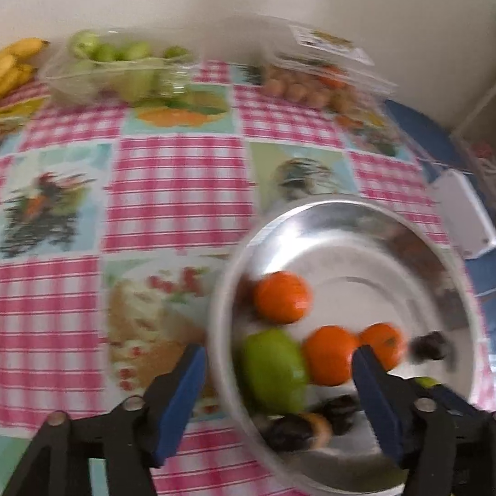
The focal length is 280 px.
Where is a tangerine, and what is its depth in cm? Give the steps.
Pixel: (329, 351)
Edges: (321, 385), (334, 325)
Span in pixels = sqrt((334 - 321)^2 + (385 - 325)^2) = 61 px
Real span ≈ 3.8 cm
Depth = focal length * real span / span in pixels = 280 * 3.8 / 61 = 17.4 cm
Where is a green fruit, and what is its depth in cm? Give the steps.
Pixel: (272, 361)
Edges: (244, 379), (305, 366)
Span in pixels = sqrt((305 - 244)^2 + (379 - 366)^2) = 62 px
Real span ≈ 3.6 cm
Depth = focal length * real span / span in pixels = 280 * 3.6 / 62 = 16.3 cm
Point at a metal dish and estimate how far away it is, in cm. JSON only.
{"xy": [369, 268], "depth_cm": 23.7}
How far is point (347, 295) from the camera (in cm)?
22.2
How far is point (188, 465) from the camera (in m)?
0.138
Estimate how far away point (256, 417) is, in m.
0.144
